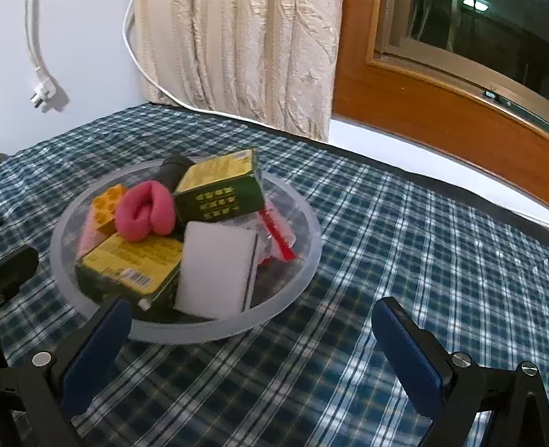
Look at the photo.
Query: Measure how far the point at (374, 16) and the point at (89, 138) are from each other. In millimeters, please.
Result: 522
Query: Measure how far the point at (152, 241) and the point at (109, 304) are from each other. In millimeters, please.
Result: 115
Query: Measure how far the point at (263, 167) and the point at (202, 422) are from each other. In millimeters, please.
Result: 315
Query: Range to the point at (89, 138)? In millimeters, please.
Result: 412
